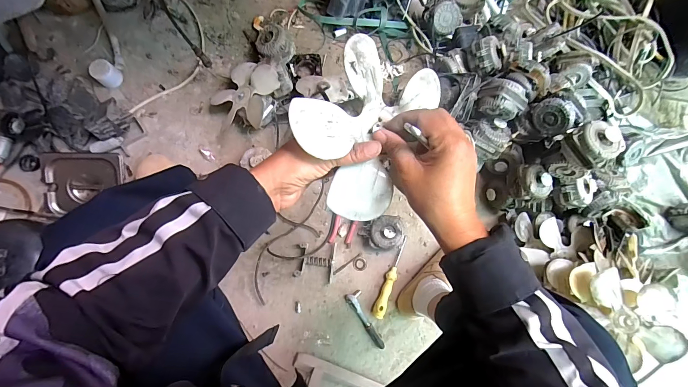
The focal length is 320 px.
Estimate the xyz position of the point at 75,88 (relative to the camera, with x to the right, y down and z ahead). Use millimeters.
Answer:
(-627, -245, 741)

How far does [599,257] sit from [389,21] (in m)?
0.741

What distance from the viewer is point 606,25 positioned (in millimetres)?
878

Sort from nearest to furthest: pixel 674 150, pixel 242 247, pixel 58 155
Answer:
pixel 242 247 < pixel 58 155 < pixel 674 150

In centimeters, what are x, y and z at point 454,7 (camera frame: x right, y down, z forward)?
(27.4, -46.0, 78.3)

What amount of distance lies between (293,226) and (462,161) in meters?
0.550

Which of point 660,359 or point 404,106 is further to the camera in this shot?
point 660,359

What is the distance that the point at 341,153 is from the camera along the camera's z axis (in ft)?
1.027

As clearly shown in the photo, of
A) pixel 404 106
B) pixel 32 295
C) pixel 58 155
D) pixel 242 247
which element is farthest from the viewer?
pixel 58 155

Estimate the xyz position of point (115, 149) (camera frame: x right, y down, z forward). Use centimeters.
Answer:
(-52.8, -10.2, 73.3)

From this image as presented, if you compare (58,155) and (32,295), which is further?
(58,155)

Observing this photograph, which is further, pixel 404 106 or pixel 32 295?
pixel 404 106

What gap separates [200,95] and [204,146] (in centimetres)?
13.1

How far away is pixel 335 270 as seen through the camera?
76.9 cm

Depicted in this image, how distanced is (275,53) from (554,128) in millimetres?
637

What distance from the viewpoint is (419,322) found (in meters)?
0.772

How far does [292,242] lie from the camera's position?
30.10 inches

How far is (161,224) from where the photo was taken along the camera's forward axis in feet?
0.883

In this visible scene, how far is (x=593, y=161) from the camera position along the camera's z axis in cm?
59.0

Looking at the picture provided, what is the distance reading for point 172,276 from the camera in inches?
10.53

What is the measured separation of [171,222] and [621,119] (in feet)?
3.699

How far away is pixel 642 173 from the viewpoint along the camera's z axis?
0.846m

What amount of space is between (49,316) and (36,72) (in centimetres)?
81.0
